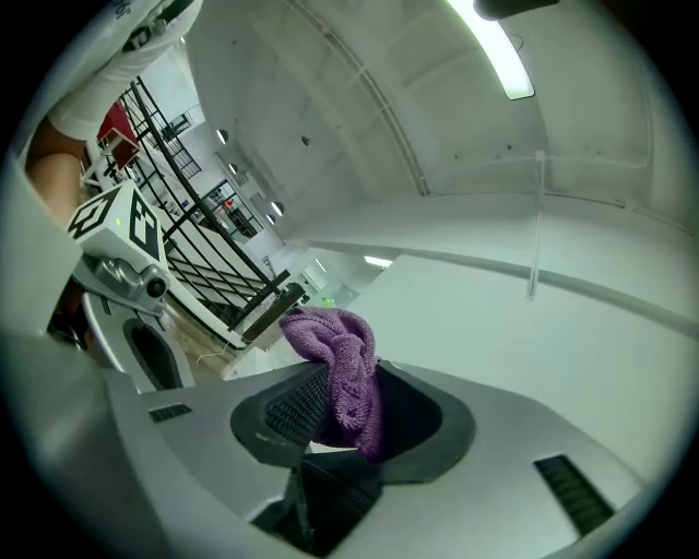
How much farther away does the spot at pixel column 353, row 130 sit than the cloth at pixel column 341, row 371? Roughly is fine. 2.0 m
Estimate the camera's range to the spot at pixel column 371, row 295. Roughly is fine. 1.2 m
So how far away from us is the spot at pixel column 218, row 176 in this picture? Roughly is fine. 4.3 m
